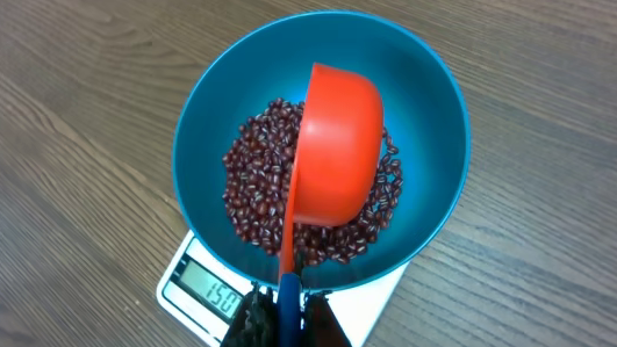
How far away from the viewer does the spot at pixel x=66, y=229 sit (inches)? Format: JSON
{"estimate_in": 13.4}
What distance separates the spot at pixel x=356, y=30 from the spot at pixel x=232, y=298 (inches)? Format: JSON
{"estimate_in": 8.1}
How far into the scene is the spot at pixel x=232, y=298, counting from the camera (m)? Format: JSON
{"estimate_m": 0.275}
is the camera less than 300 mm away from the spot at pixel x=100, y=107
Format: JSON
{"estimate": false}
